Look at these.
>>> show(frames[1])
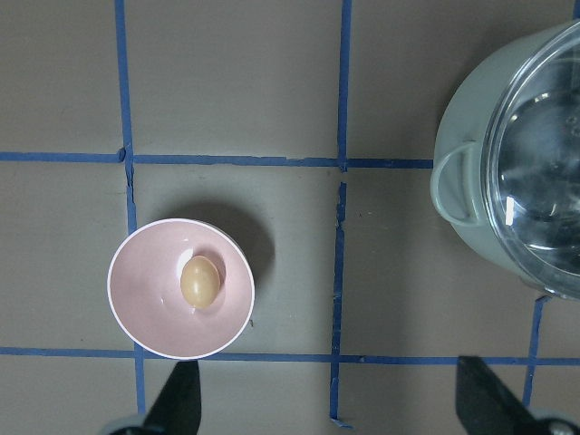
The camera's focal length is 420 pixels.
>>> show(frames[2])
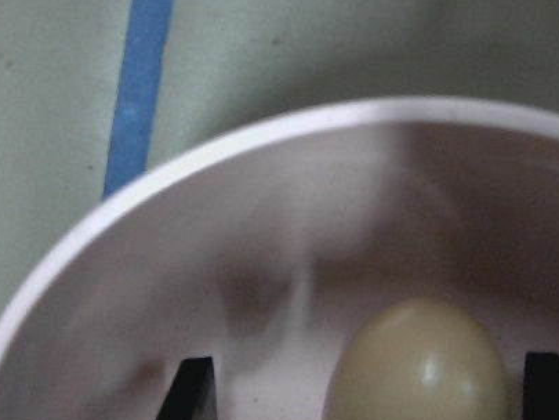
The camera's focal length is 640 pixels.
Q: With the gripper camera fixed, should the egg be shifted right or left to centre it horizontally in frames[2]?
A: left
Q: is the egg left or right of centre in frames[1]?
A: left
